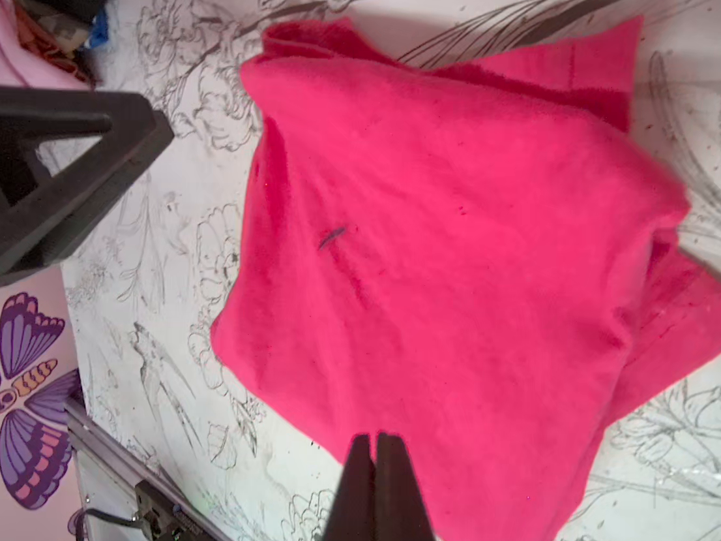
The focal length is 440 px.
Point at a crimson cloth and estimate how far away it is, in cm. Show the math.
Position in the image: (470, 299)
Opposite edges: (293, 424), (640, 29)
Apparent size = √((640 - 293)² + (424 - 29)²) = 526 px
Physical size ≈ 24.6 cm
Depth = focal length · physical size / apparent size = 440 · 24.6 / 526 = 20.6 cm
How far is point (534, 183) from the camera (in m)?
0.167
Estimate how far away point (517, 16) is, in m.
0.188
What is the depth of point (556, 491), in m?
0.182
